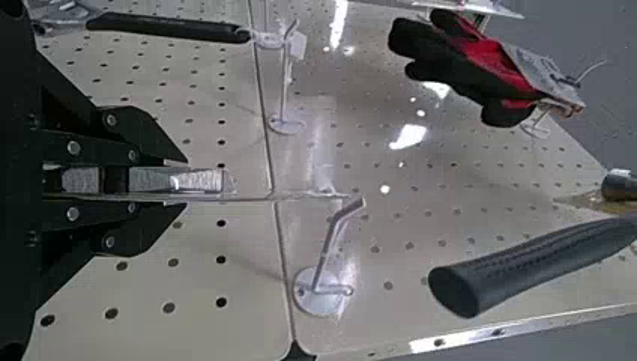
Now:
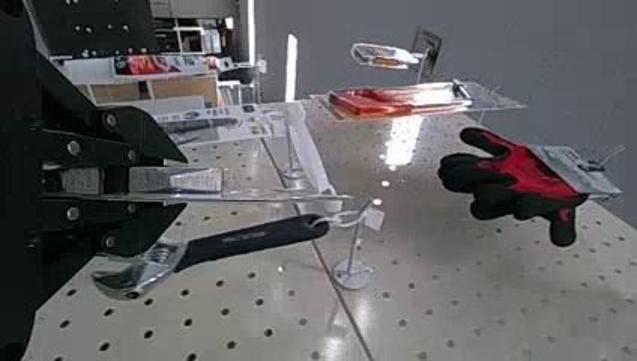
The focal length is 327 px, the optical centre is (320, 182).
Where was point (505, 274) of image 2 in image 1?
[439, 159]
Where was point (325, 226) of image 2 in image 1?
[245, 35]
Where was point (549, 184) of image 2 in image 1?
[501, 71]
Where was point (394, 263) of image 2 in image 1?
[332, 126]
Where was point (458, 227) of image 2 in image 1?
[412, 118]
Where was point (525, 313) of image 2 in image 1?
[442, 189]
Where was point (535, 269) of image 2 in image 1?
[473, 164]
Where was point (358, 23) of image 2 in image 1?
out of view
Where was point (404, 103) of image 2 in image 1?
out of view
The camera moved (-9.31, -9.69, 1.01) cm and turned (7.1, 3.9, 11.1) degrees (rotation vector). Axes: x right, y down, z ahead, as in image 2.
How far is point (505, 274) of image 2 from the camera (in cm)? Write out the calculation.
In image 1: (439, 159)
Lens distortion: small
With the camera's turn undone = (439, 159) rotated by (-7.1, -3.9, -11.1) degrees = (411, 180)
Disparity in x = 411 - 505 = -94 px
Pixels from centre = 411 - 320 = 91 px
Depth = (focal length * move right - pixels from centre * move ahead) / disparity = (327 * (-9.31) - 91 * 1.01) / (-94) = (-3044.37 - 91.91) / (-94) = -3136.28 / (-94) = 33.4 cm
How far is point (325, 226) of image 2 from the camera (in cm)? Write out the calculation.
In image 1: (245, 35)
Lens distortion: small
With the camera's turn undone = (245, 35) rotated by (-7.1, -3.9, -11.1) degrees = (202, 97)
Disparity in y = 97 - 226 = -129 px
Pixels from centre = 97 - 182 = -85 px
Depth = (focal length * move down - pixels from centre * move ahead) / disparity = (327 * (-9.69) - (-85) * 1.01) / (-129) = (-3168.63 - (-85.85)) / (-129) = -3082.78 / (-129) = 23.9 cm
